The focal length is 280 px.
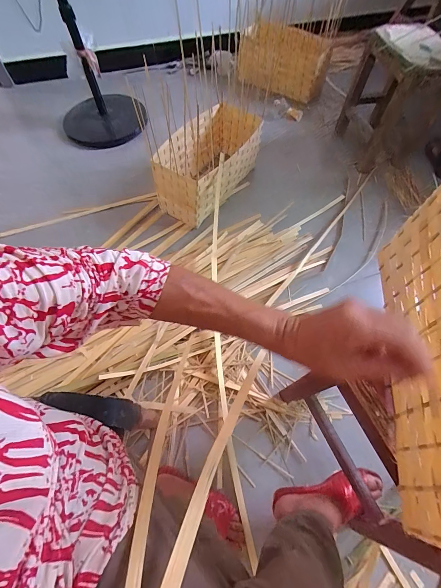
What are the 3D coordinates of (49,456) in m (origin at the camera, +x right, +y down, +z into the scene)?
(-0.149, 0.142, 0.244)

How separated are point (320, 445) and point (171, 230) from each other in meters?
0.85

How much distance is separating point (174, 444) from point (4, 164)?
1432mm

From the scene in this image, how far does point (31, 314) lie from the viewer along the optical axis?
0.727ft

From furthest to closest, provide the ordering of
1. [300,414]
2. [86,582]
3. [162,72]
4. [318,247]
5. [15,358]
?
[162,72]
[318,247]
[300,414]
[86,582]
[15,358]

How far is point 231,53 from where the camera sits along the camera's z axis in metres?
1.29

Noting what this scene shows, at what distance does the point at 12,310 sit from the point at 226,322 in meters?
0.19

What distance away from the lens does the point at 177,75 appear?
177.1 cm

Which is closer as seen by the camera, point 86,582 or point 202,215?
point 86,582

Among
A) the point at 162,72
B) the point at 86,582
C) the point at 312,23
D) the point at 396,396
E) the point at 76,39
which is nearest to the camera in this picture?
the point at 86,582

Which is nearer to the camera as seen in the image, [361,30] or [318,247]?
[318,247]

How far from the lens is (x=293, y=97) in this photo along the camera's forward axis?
141.4 centimetres

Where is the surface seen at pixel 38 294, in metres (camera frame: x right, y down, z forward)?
(-0.147, 0.000, 0.225)

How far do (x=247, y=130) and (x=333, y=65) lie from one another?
2.811ft

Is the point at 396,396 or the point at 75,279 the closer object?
the point at 75,279

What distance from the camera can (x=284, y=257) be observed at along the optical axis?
0.98 m

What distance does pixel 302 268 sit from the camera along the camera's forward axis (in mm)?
947

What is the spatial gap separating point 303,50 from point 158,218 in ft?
3.56

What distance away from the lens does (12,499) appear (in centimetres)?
20.7

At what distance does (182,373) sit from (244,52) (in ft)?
5.31

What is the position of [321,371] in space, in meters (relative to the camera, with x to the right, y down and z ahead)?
(0.099, 0.076, 0.273)

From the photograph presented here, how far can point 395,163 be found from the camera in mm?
1184

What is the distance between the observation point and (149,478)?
32.5 cm
